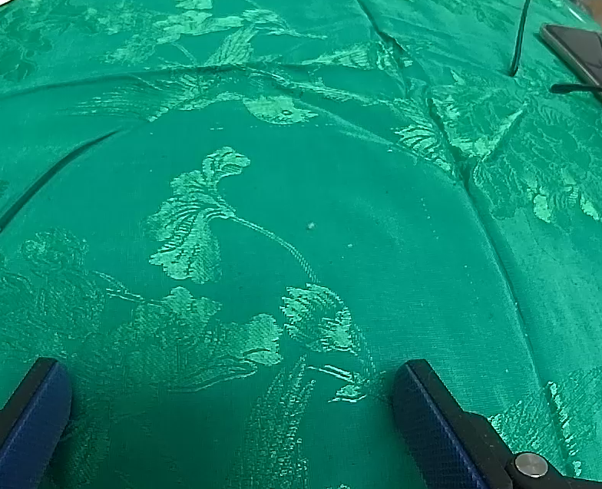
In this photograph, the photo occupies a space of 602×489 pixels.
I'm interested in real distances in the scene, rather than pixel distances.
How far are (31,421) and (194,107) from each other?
14.1cm

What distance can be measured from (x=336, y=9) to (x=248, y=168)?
15.0 centimetres

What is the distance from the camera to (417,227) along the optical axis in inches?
6.25

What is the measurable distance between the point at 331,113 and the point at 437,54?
3.55 inches

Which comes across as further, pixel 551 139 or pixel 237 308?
pixel 551 139

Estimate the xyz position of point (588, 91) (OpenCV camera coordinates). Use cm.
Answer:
(17.9, -9.0, 24.1)

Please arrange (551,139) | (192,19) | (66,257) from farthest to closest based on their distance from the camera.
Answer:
(192,19) → (551,139) → (66,257)

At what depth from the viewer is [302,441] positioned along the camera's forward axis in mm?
113

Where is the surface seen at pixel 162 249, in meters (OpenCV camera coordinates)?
(-0.042, 0.001, 0.142)

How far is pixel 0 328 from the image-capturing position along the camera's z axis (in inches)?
4.65

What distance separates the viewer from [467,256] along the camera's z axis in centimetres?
15.4

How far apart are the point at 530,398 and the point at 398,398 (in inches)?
1.78

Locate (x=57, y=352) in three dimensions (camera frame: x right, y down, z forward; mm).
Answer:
(-67, 31, 117)

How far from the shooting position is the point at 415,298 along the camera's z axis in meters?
0.142

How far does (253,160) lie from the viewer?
0.558 feet

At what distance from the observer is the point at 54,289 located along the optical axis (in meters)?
0.129

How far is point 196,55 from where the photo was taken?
0.694ft

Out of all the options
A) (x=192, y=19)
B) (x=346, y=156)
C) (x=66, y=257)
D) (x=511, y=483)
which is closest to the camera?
(x=511, y=483)

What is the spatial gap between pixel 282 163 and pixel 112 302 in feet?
0.256

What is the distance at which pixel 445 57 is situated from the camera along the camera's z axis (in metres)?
0.237

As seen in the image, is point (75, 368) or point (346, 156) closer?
point (75, 368)

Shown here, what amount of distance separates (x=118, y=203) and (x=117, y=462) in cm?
8.6

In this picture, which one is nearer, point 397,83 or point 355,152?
point 355,152
